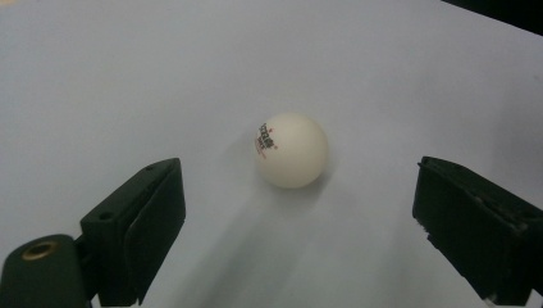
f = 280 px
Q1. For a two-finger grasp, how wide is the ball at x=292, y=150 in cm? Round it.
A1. roughly 4 centimetres

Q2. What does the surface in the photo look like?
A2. It is a plain, smooth, pale grey or white surface.

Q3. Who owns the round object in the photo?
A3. The photo can't tell me who owns it.

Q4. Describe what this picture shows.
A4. A white ball with small dark and red printing, which looks like a table tennis ball, sits on a plain pale surface between the two dark fingers of a gripper.

